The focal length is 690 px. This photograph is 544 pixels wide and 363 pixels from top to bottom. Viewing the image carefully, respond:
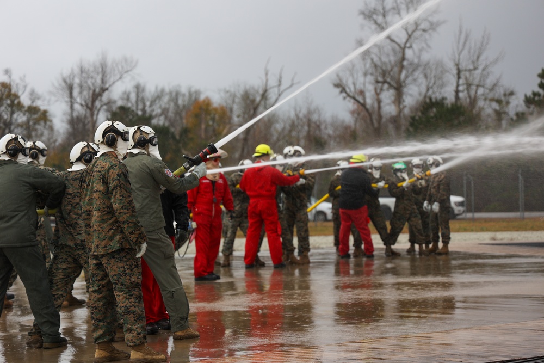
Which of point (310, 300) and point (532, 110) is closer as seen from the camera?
point (310, 300)

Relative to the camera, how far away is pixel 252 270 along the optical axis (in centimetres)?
1355

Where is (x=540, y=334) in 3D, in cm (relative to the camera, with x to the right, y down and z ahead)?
(243, 138, 621)

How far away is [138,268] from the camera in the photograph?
6199 millimetres

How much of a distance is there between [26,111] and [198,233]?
123ft

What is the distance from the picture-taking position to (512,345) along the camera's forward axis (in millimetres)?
5762

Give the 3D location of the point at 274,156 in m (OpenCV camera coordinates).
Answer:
(0.05, -0.55, 15.11)

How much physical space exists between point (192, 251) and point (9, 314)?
1144cm

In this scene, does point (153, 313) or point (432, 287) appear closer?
point (153, 313)

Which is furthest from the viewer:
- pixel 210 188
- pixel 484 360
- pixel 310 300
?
pixel 210 188

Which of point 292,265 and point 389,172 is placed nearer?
point 292,265

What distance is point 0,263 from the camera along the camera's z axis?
6734 millimetres

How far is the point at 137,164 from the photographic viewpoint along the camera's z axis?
7.11 m

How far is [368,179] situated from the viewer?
14.8 meters

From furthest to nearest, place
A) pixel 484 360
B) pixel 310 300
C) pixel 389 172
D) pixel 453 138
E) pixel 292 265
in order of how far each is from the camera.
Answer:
pixel 453 138, pixel 389 172, pixel 292 265, pixel 310 300, pixel 484 360

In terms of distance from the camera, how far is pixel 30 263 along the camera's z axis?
6742 millimetres

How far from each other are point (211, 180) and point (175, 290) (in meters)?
4.88

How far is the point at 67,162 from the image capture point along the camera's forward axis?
37.8 metres

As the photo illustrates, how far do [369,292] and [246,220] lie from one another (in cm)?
678

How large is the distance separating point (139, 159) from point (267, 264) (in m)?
8.15

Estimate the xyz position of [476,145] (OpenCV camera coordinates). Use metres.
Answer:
(5.67, -1.00, 19.03)

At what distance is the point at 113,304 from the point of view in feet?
20.7

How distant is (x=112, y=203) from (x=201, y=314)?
2.80 m
